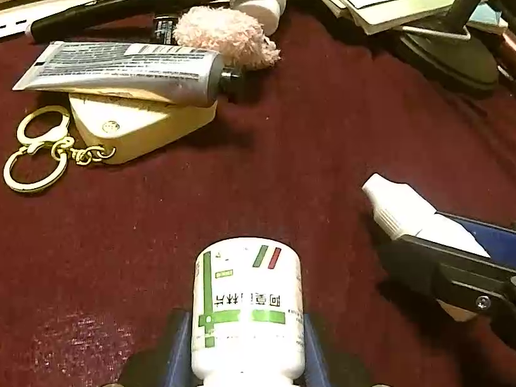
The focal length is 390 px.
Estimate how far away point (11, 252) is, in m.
0.132
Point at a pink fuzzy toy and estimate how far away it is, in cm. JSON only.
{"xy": [225, 34], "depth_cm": 16.3}
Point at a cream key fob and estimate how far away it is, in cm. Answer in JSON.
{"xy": [134, 127], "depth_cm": 14.8}
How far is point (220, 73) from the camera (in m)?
0.143
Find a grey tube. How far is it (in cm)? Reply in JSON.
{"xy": [128, 65], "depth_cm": 14.4}
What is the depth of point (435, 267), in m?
0.117
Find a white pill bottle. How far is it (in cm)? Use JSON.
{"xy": [246, 323], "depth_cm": 10.0}
